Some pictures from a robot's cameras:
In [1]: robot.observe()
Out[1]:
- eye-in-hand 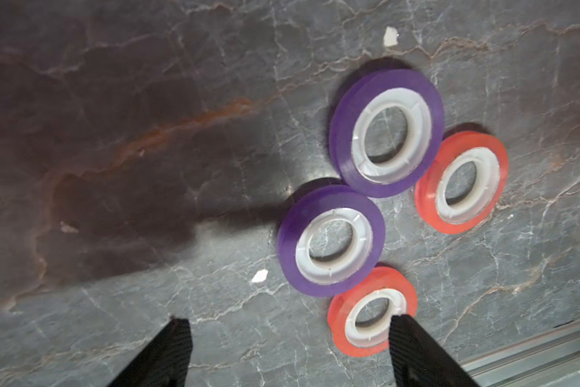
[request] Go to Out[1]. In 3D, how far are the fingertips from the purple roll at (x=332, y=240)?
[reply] About 5.1 cm.
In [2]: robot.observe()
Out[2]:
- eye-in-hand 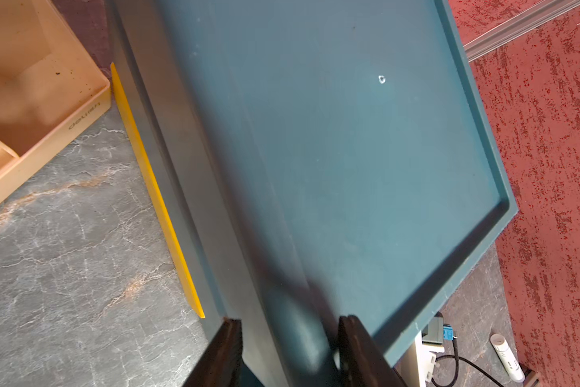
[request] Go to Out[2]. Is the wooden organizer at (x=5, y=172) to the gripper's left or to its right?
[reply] Left.
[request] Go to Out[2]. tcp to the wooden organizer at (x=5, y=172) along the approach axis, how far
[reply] About 10.5 cm.
